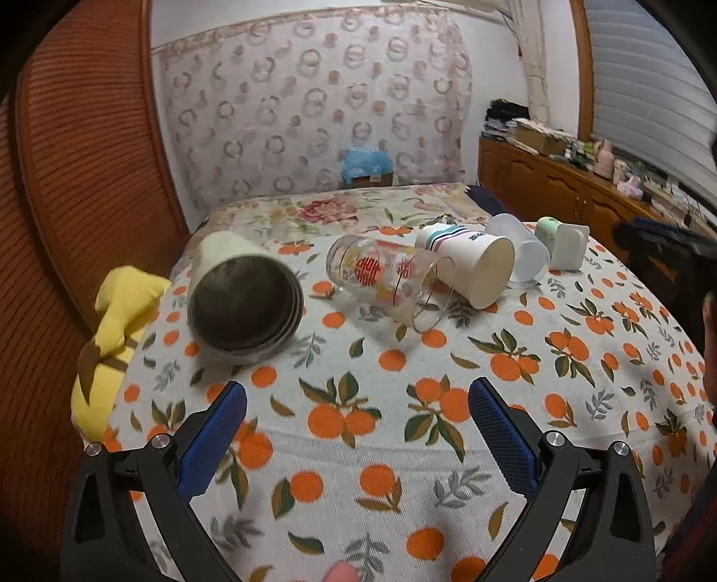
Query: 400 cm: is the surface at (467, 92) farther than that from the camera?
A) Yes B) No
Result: B) No
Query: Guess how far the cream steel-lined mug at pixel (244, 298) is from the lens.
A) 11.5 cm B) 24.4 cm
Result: B) 24.4 cm
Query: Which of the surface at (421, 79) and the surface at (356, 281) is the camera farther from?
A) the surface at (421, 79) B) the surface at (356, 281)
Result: A) the surface at (421, 79)
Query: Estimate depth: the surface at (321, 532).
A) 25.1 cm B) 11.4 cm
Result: B) 11.4 cm
